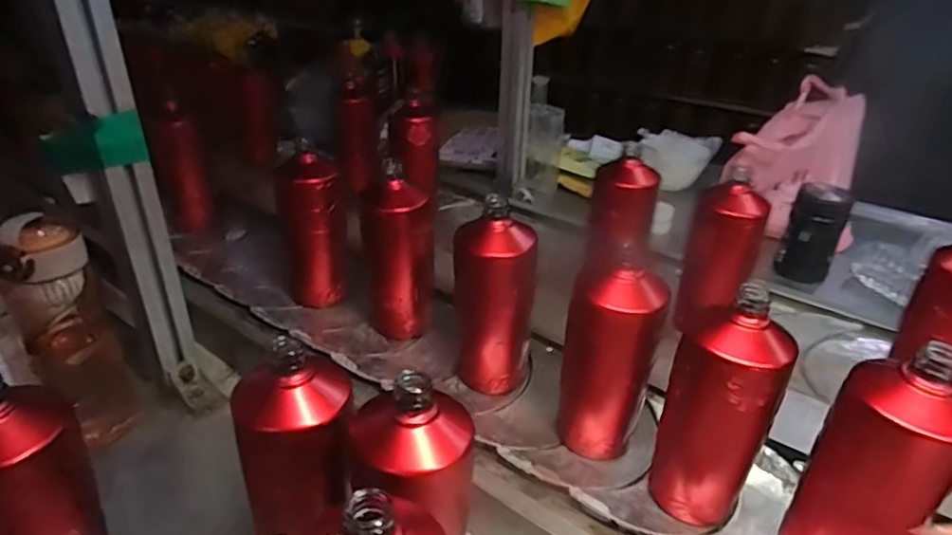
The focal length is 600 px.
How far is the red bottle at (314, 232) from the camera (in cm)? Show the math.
Opposite edges: (301, 138), (323, 308)
Physical size: about 21.2 cm
Size in pixels = sqrt((323 - 301)^2 + (308 - 138)^2) = 171 px
Distance from the camera = focal length * physical size / size in pixels = 600 * 21.2 / 171 = 74.4 cm
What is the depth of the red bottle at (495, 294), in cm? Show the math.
Opposite edges: (495, 193), (495, 395)
Physical size: about 20.8 cm
Size in pixels = 395 - 193 = 202 px
Distance from the camera = focal length * physical size / size in pixels = 600 * 20.8 / 202 = 61.8 cm
